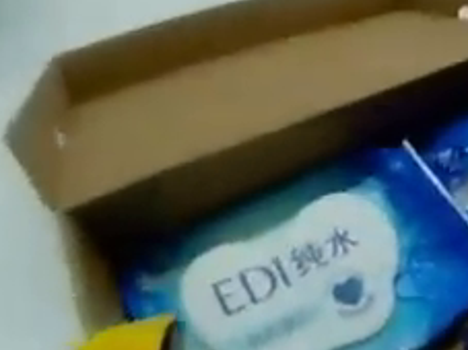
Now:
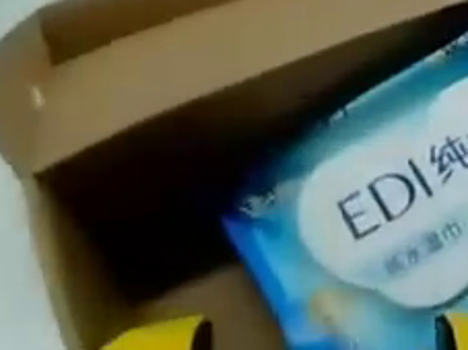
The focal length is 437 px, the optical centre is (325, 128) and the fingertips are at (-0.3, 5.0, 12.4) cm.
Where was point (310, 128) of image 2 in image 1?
[288, 186]
